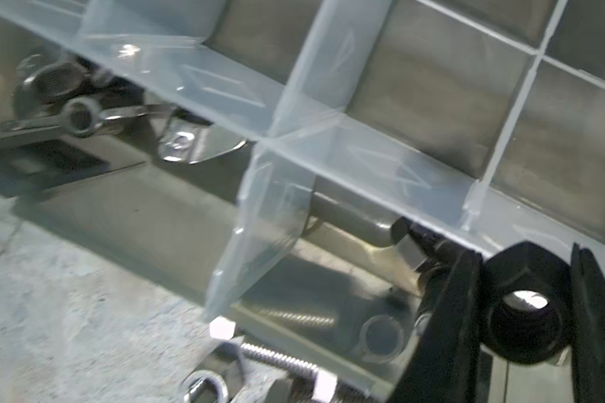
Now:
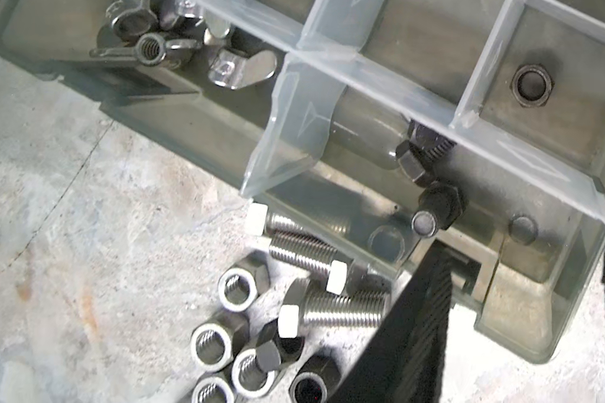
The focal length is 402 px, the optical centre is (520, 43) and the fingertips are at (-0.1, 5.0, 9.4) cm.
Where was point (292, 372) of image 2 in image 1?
out of view
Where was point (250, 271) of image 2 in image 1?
[219, 371]
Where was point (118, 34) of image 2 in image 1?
[37, 96]
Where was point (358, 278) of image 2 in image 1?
[344, 389]
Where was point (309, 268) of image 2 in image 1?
[292, 368]
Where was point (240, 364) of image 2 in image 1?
out of view
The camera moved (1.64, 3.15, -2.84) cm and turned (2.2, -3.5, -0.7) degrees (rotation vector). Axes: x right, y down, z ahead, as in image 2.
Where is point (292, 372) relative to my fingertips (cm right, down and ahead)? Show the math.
In image 1: out of view, so can't triangulate
Depth by eye ≈ 21.7 cm
Right of the camera ≈ -12.4 cm
Down from the camera ≈ 16.8 cm
Offset = (right, down, depth) - fingertips = (-12.4, 16.8, 21.7) - (-0.1, 5.0, 9.4) = (-12.3, 11.8, 12.3) cm
Between the fingers? no
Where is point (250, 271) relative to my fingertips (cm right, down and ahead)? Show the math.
In image 1: (219, 371)
Lens distortion: small
Without the rotation = (219, 371) rotated by (-2.2, 3.5, 0.7) degrees = (243, 379)
Disparity in y = 379 - 271 = 108 px
Pixels from centre = 379 - 43 = 336 px
Depth = (focal length × move down - pixels from centre × move ahead) / disparity = (402 × 3.15 - 336 × (-2.84)) / 108 = (1266.3 - (-954.24)) / 108 = 2220.54 / 108 = 20.6 cm
Right of the camera ≈ -14.0 cm
Down from the camera ≈ 11.0 cm
Offset = (right, down, depth) - fingertips = (-14.0, 11.0, 20.6) - (-0.1, 5.0, 9.4) = (-13.9, 6.0, 11.2) cm
Between the fingers? no
